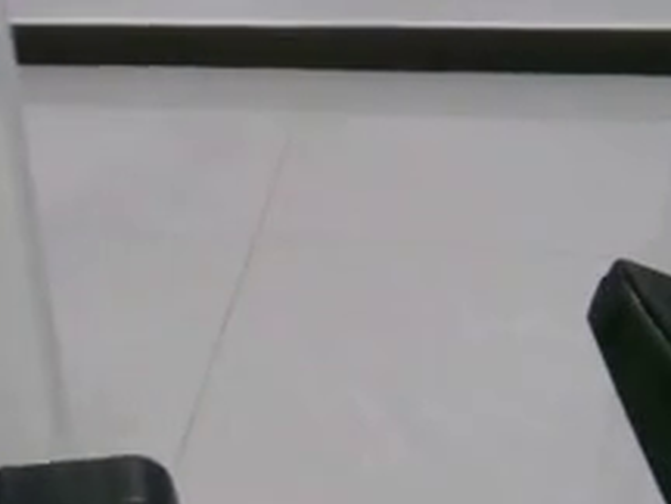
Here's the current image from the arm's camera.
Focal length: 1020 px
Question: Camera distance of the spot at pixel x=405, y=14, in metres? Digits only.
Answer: 1.519

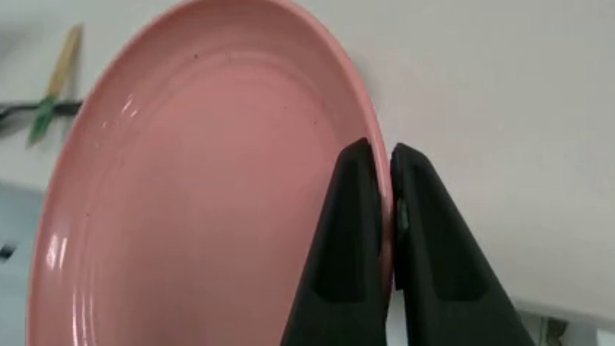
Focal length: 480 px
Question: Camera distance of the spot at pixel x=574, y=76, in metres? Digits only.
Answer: 0.368

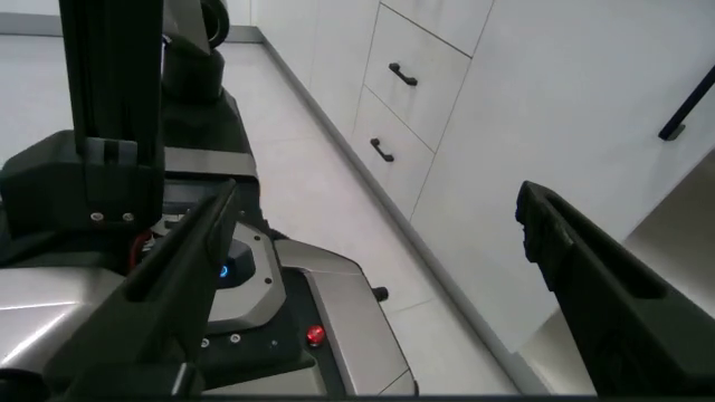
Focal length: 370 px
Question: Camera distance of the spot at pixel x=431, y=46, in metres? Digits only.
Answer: 0.801

